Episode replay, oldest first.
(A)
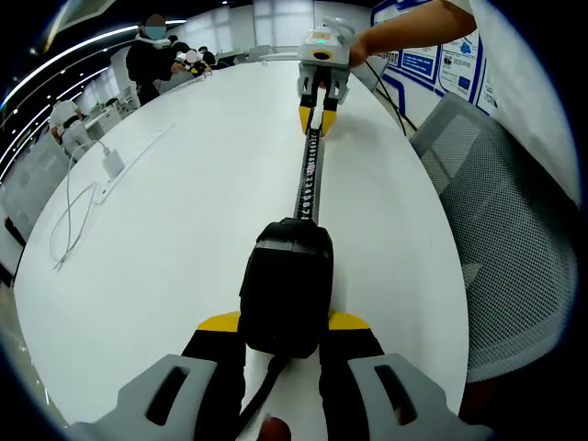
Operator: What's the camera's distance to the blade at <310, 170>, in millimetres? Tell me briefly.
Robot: About 250 mm from the camera.
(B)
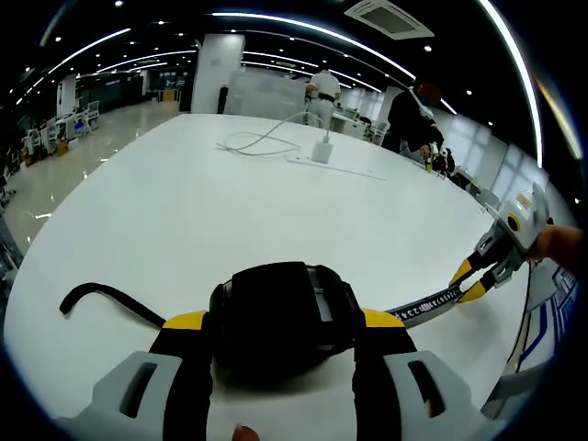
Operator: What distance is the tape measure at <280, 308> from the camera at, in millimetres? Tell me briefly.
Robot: I'd estimate 77 mm.
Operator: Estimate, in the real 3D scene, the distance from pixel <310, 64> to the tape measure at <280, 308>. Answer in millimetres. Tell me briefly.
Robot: 6548 mm or so.
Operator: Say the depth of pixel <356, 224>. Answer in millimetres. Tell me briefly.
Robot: I'd estimate 296 mm.
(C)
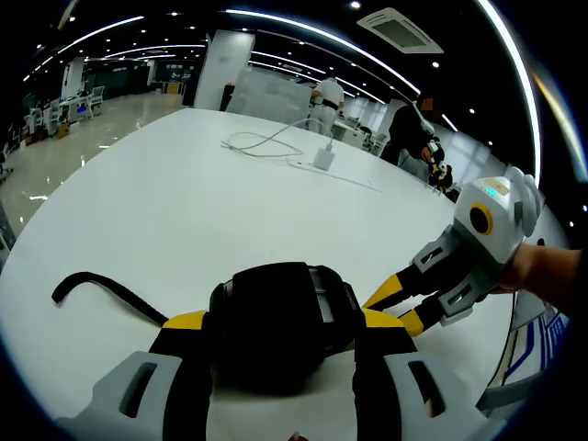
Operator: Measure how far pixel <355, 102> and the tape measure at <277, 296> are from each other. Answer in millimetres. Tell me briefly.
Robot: Around 7035 mm.
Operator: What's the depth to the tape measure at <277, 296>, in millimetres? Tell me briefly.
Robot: Approximately 82 mm.
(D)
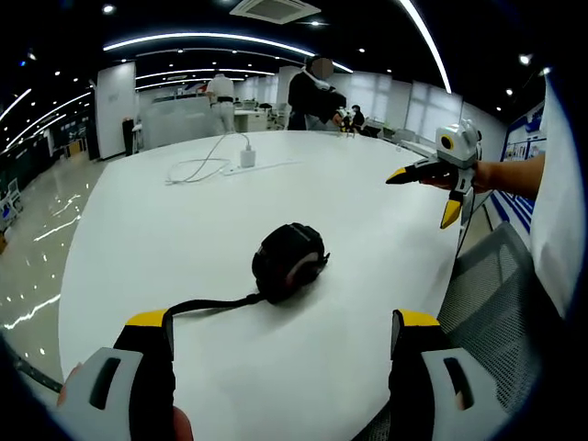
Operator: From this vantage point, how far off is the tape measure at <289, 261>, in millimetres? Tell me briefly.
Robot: Around 189 mm.
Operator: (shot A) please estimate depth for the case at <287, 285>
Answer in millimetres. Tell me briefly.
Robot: Depth: 80 mm.
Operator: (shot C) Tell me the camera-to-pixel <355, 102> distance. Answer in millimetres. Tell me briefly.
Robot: Roughly 5348 mm.
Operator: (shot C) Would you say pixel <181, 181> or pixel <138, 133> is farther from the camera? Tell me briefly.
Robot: Pixel <138, 133>.
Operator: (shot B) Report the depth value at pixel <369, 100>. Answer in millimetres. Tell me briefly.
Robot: It's about 5007 mm away.
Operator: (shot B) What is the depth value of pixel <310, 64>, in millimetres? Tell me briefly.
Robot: Its depth is about 4415 mm.
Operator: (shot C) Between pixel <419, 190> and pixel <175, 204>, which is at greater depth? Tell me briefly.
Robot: Pixel <419, 190> lies farther out.
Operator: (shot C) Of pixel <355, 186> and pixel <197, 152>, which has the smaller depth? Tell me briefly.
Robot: Pixel <197, 152>, I think.
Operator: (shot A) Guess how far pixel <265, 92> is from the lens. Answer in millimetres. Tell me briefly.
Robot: I'd say 528 mm.
